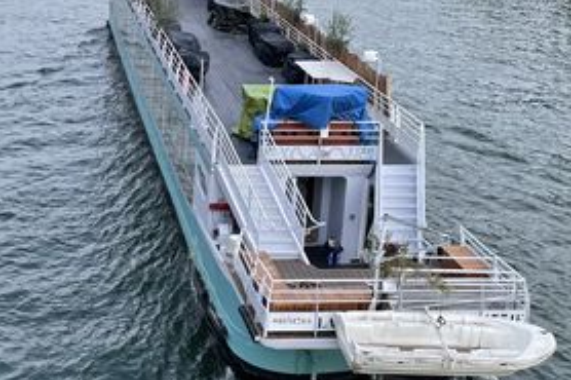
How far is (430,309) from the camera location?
20046mm

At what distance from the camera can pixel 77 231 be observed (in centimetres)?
2803

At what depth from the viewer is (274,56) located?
3446 cm

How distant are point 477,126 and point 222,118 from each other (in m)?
16.9

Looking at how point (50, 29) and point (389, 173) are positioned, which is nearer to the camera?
point (389, 173)

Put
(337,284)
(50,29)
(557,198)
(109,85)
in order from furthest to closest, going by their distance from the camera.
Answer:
(50,29) > (109,85) > (557,198) > (337,284)

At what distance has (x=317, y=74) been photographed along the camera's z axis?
90.8ft

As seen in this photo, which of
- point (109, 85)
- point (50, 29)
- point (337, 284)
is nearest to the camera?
point (337, 284)

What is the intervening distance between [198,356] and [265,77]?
1370cm

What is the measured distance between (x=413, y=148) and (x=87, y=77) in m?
24.1

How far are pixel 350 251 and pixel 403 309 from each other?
13.3 ft

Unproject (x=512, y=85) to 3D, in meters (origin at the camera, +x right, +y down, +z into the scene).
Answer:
(11.21, -5.25, 49.38)

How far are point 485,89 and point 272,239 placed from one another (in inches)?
1140

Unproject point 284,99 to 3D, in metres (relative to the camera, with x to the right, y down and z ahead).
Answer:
(-0.03, -2.18, 23.49)

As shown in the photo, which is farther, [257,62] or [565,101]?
[565,101]

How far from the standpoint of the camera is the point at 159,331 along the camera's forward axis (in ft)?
75.2

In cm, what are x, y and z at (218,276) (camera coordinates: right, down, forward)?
(-149, 191, 2180)

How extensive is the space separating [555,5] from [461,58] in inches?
899

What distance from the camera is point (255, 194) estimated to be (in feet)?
73.6

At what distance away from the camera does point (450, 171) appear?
35.9 m

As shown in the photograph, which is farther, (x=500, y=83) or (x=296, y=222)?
(x=500, y=83)

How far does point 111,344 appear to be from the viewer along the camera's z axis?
877 inches

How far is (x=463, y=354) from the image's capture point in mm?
18705
